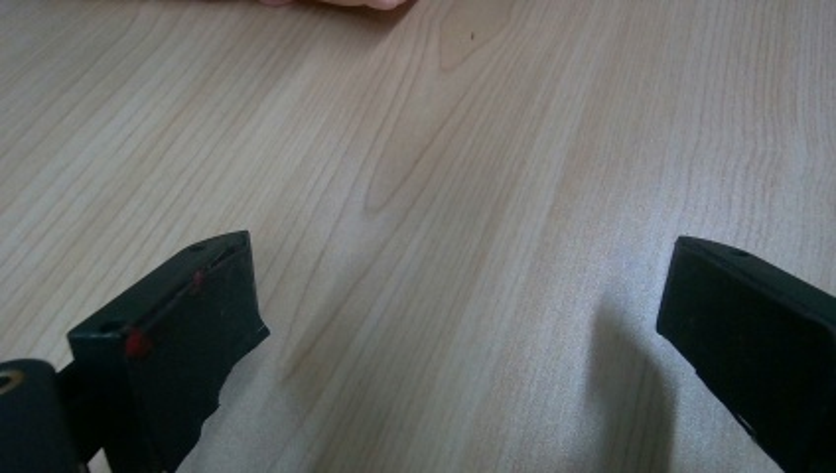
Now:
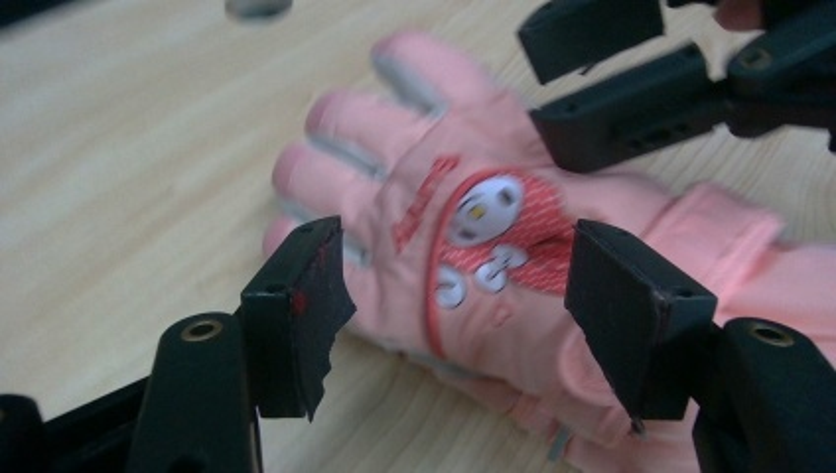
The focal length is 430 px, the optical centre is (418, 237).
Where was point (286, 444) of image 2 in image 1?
[22, 91]
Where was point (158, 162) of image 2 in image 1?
out of view
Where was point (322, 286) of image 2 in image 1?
on the gripper
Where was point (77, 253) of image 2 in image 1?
out of view
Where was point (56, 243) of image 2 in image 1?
out of view
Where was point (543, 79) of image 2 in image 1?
moved
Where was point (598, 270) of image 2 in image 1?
on the gripper
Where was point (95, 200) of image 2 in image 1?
out of view
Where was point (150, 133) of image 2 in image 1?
out of view
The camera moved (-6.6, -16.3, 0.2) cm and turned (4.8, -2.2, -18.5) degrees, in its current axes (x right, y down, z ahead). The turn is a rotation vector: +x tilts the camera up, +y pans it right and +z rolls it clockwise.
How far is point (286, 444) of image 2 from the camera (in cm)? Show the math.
In image 1: (22, 91)
Lens distortion: small
Without the rotation = (22, 91) rotated by (-4.8, 2.2, 18.5) degrees = (120, 27)
Shift in y = 27 - 444 = -417 px
Pixels from centre = 27 - 237 = -210 px
Depth = (focal length * move down - pixels from centre * move ahead) / shift = (430 * (-16.3) - (-210) * 0.2) / (-417) = (-7009 - (-42)) / (-417) = -6967 / (-417) = 16.7 cm
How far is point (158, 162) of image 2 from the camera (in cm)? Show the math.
In image 1: out of view, so can't triangulate
Depth: about 23.5 cm
